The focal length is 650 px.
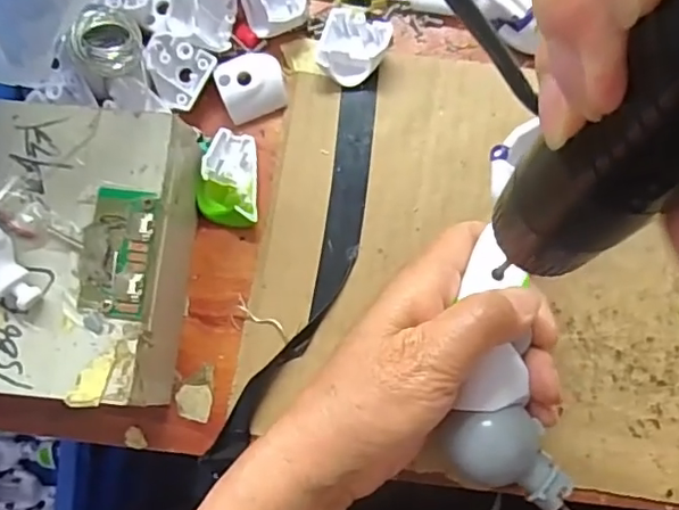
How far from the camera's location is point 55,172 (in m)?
0.272

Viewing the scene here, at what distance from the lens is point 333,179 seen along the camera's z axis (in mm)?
309

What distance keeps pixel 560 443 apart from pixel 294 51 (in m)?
0.225

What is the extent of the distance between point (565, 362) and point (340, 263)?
0.112 meters

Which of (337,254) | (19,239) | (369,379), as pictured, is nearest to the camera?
(369,379)

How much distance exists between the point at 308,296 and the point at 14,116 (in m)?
0.146

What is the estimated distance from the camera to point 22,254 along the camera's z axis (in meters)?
0.262

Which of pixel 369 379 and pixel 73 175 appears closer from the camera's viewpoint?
pixel 369 379

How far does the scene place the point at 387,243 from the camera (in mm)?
303

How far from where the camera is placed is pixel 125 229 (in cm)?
26.3

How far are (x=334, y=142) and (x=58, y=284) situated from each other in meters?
0.138

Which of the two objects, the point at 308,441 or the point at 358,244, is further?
the point at 358,244

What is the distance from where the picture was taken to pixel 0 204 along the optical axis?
26.8cm

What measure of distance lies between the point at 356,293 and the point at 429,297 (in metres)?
0.058

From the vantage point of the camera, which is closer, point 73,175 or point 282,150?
point 73,175

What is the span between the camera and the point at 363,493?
25.3 centimetres

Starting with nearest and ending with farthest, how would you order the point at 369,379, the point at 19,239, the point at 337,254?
the point at 369,379 → the point at 19,239 → the point at 337,254

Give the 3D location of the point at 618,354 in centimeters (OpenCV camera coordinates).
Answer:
(12.6, 4.5, 28.8)

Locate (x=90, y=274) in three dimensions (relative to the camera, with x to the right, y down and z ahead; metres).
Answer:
(-0.099, 0.008, 0.258)

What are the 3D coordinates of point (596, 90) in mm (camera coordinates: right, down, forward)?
(43, -27, 108)

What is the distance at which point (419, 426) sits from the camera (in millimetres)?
231

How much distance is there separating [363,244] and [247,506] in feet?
0.422

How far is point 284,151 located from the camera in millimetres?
317
